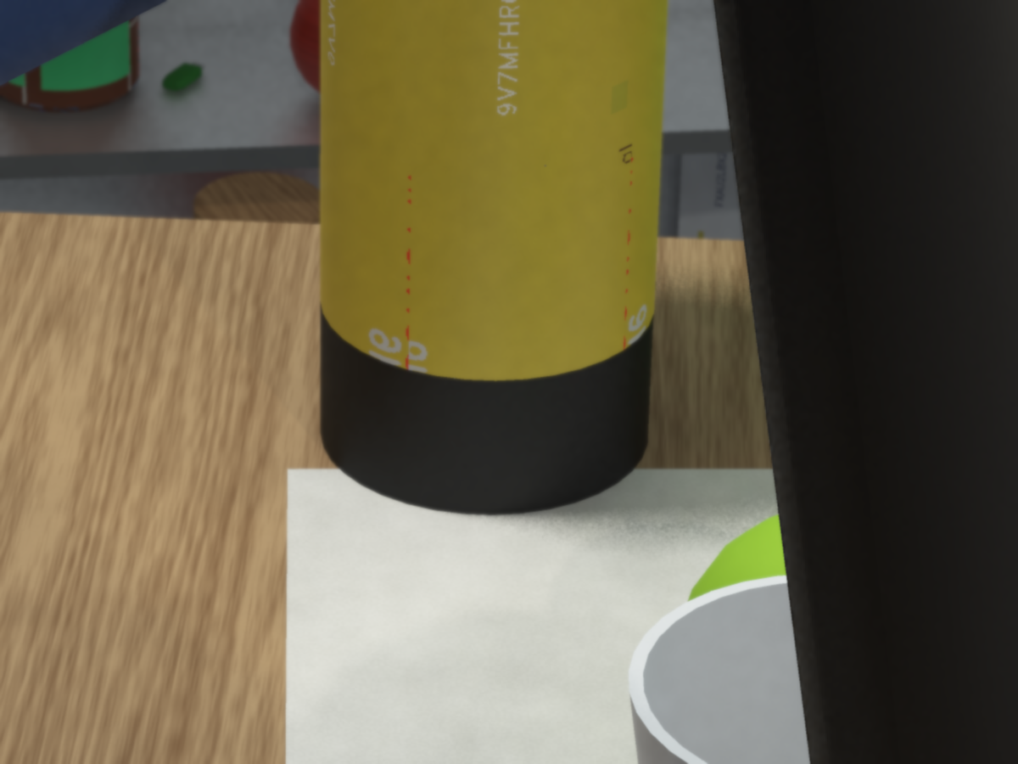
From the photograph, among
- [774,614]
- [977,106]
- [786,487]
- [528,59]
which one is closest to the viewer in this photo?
[977,106]

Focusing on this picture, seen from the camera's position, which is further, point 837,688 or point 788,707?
point 788,707

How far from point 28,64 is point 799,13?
0.521 ft

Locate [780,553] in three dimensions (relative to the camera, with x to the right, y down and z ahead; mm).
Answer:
(61, 39, 988)

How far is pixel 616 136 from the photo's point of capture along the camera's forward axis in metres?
1.093

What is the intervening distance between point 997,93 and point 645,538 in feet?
1.731

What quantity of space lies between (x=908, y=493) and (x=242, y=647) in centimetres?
46.2

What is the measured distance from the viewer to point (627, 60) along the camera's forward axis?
3.562 feet

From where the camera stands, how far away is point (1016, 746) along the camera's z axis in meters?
0.642

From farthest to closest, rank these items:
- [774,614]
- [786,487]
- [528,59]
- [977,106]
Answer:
1. [528,59]
2. [774,614]
3. [786,487]
4. [977,106]

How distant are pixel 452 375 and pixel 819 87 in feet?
1.658

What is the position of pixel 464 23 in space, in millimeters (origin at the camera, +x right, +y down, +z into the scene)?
(-11, -87, 1065)

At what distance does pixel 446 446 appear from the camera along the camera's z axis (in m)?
1.124

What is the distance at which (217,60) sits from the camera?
2568 mm

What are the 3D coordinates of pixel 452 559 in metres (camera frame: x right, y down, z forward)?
(-0.014, 0.045, 1.112)

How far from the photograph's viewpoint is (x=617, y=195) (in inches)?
43.40

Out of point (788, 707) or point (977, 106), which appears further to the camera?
point (788, 707)

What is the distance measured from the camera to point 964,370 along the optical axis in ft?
2.033

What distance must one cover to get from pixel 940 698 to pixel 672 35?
6.517ft

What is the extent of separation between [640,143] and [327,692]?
0.533 feet

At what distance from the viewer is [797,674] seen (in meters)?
0.935

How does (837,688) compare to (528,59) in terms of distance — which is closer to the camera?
(837,688)

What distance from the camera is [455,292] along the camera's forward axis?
110.1cm
